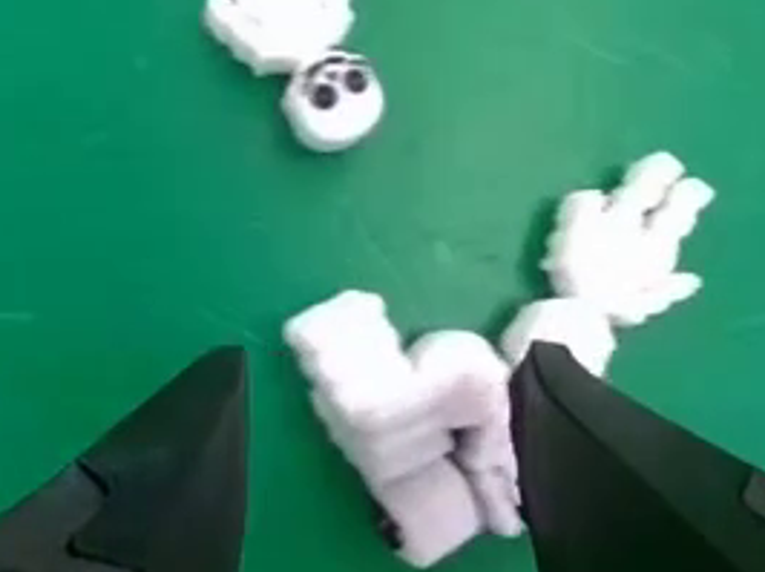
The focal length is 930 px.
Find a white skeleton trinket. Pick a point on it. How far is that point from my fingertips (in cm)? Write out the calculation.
Where the fingertips would meet: at (389, 385), depth ~ 10.9 cm
White skeleton trinket: at (406, 426), depth ~ 11.3 cm
Ahead = object depth - fingertip depth = 11.3 - 10.9 = 0.4 cm
Right of the fingertips ~ 0.3 cm
Down from the fingertips ~ 0.6 cm
Distance = sqrt(ahead**2 + right**2 + down**2) = sqrt(0.4**2 + 0.3**2 + 0.6**2) = 0.8 cm
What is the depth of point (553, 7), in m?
0.128
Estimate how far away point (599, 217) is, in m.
0.123
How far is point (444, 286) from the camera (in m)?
0.121
